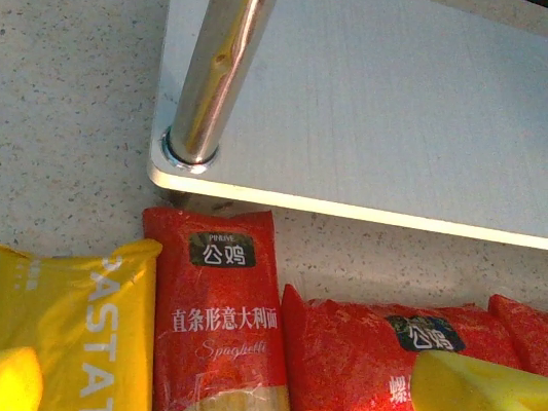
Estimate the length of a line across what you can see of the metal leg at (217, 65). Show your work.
Actual size ≈ 2.2 cm
Edges: (192, 57), (245, 75)
Size in the image = √((245 − 192)² + (75 − 57)²) = 56 px
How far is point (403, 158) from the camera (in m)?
0.250
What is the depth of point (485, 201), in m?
0.256
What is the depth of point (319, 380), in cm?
20.9
